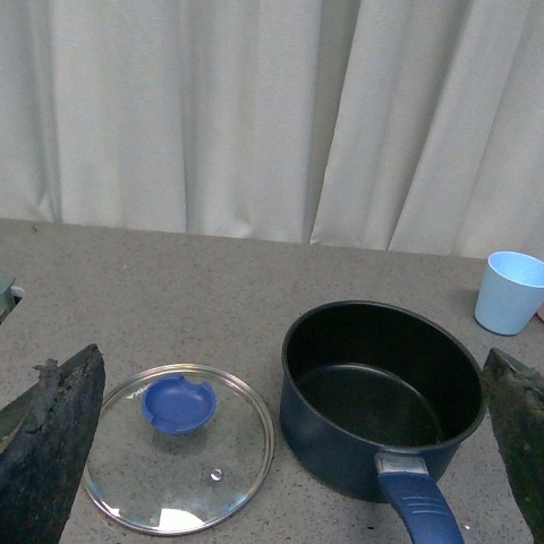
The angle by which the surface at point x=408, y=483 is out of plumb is 70 degrees.
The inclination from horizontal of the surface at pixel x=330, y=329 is 88 degrees.
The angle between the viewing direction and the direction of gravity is 58 degrees.
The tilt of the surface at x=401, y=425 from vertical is 86 degrees.
